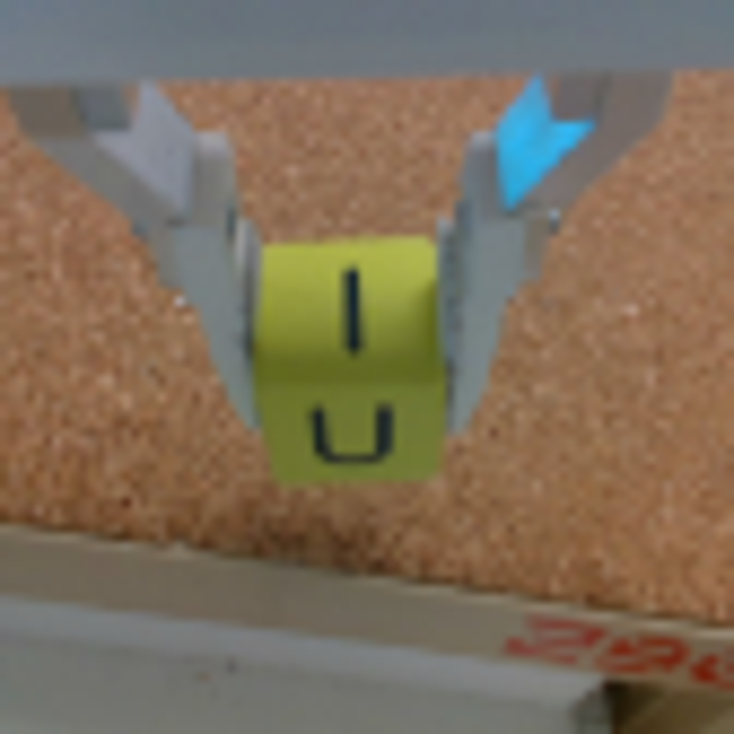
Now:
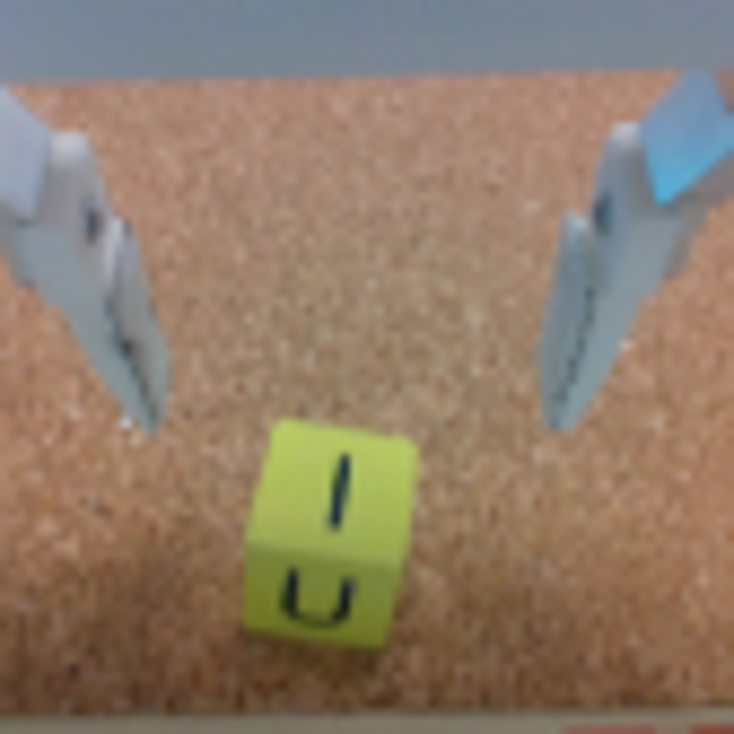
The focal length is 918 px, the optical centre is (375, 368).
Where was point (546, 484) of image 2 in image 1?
[543, 414]
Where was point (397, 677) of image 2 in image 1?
[396, 549]
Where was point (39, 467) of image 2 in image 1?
[104, 331]
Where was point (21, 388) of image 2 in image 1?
[92, 261]
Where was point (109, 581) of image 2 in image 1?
[157, 433]
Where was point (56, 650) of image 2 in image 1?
[109, 483]
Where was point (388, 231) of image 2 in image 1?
[431, 173]
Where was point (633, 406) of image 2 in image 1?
[629, 360]
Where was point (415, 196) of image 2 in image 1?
[459, 145]
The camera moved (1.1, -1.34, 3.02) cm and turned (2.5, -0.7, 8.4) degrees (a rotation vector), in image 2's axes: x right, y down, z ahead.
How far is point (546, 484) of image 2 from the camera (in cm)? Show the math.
Match in image 1: (543, 414)
Lens distortion: small
With the camera's turn undone = (543, 414) rotated by (-2.5, 0.7, -8.4) degrees = (563, 428)
Shift in y = 428 - 484 = -56 px
Pixels from centre = 428 - 368 = 60 px
Depth = (focal length * move down - pixels from centre * move ahead) / shift = (918 * (-1.34) - 60 * 3.02) / (-56) = (-1230.12 - 181.2) / (-56) = -1411.32 / (-56) = 25.2 cm
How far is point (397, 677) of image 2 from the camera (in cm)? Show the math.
Match in image 1: (396, 549)
Lens distortion: small
With the camera's turn undone = (396, 549) rotated by (-2.5, 0.7, -8.4) degrees = (437, 585)
Shift in y = 585 - 677 = -92 px
Pixels from centre = 585 - 368 = 217 px
Depth = (focal length * move down - pixels from centre * move ahead) / shift = (918 * (-1.34) - 217 * 3.02) / (-92) = (-1230.12 - 655.34) / (-92) = -1885.46 / (-92) = 20.5 cm
